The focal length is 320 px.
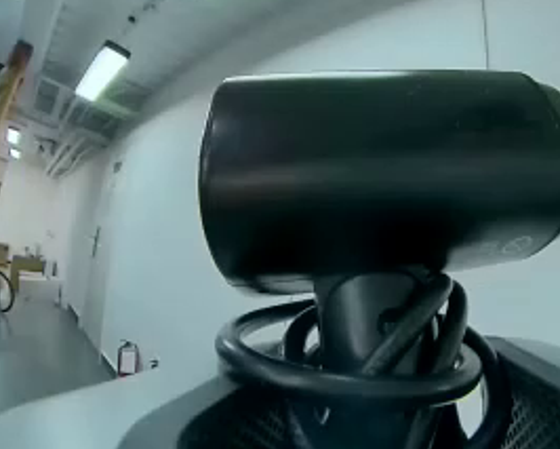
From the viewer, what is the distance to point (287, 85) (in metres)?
0.099

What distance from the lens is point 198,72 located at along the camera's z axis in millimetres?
2448

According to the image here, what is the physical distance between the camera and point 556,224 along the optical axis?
7.7 cm

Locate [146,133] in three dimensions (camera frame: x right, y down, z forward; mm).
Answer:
(-1291, -814, 3048)

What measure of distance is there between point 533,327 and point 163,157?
101.23 inches

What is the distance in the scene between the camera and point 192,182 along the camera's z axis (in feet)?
6.691

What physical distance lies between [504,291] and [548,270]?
4.92 inches

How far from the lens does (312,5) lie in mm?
1551

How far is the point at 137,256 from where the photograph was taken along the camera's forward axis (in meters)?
2.516

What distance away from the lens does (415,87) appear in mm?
88

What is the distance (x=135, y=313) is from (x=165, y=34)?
2043mm

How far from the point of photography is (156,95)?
10.275 ft

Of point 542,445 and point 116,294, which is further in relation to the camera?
point 116,294

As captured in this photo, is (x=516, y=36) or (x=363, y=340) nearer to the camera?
(x=363, y=340)

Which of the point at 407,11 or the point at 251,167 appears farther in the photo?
the point at 407,11

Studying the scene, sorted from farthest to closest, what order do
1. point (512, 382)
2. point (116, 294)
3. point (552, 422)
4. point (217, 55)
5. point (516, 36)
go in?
1. point (116, 294)
2. point (217, 55)
3. point (516, 36)
4. point (512, 382)
5. point (552, 422)

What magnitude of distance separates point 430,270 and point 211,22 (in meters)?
2.475

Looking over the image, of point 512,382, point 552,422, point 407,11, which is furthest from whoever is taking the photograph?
point 407,11

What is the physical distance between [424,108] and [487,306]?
0.799m

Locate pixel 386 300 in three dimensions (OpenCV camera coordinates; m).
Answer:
(0.030, 0.023, 0.089)

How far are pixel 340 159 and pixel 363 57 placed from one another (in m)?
1.309

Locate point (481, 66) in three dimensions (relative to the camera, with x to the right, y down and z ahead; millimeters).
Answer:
(596, -498, 772)

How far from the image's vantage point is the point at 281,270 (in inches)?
3.97
